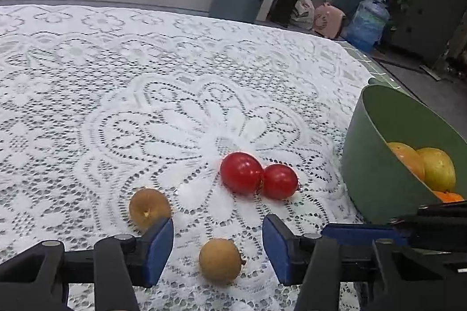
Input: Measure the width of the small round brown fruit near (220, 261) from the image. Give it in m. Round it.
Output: Approximately 0.03 m.
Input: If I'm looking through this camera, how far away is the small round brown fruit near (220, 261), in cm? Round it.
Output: 19 cm from the camera.
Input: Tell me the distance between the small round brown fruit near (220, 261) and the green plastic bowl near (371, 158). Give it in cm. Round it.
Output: Best guess: 15 cm.
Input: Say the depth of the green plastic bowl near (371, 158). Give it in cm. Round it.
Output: I'd say 25 cm.
